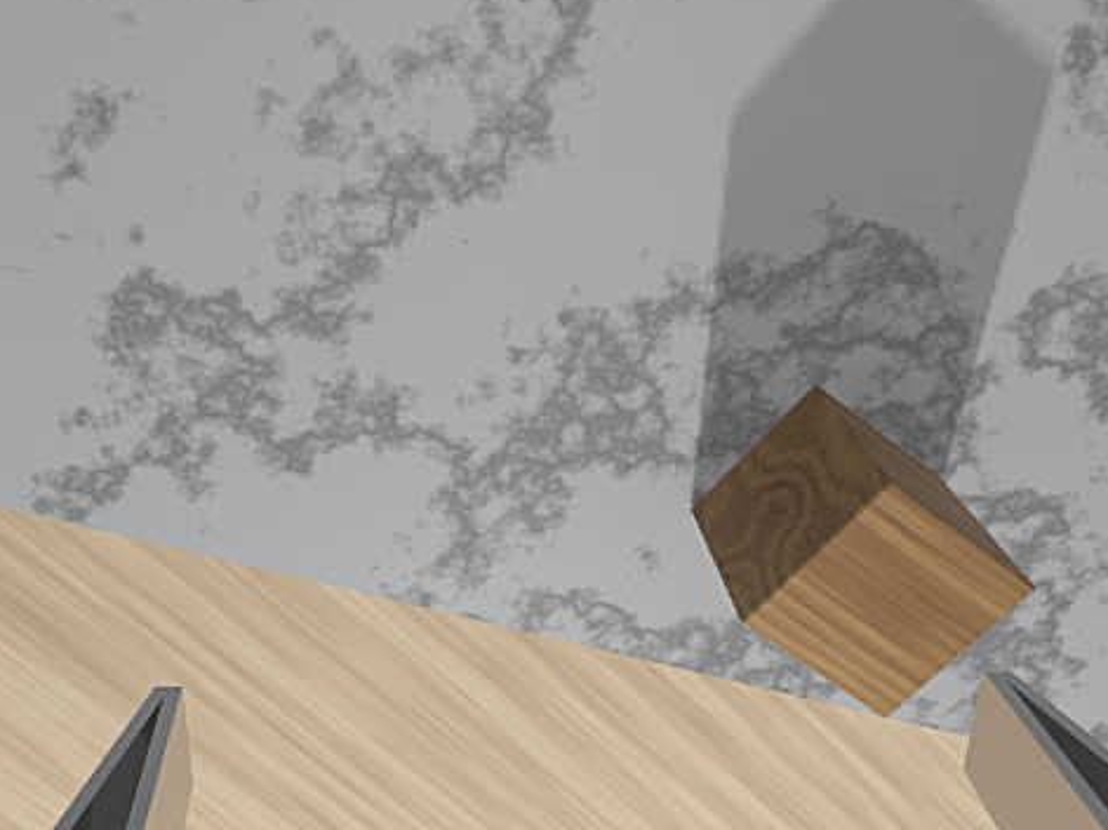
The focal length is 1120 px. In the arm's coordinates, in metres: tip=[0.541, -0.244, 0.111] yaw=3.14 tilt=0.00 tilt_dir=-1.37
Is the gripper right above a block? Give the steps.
Block: pixel (855, 556)
Going straight down, the gripper lands at: (492, 316)
Offset right in the picture ≈ 0.059 m
Offset up in the picture ≈ -0.031 m
Picture right, in the arm's axes = (cos(yaw), sin(yaw)) = (cos(3.14), sin(3.14)) = (-1.000, 0.002)
Picture up, in the arm's axes = (-sin(yaw), cos(yaw)) = (-0.002, -1.000)
Move = offset right * picture right + offset up * picture up = 0.059 * (-1.000, 0.002) + (-0.031) * (-0.002, -1.000) = (-0.059, 0.031) m
New position = tip + move = (0.541, -0.244) + (-0.059, 0.031) = (0.482, -0.213) m
Length of the move = sqrt((-0.059)^2 + 0.031^2) = 0.067 m
Lined up (within 0.02 m)? 0.067 >= 0.02, so no
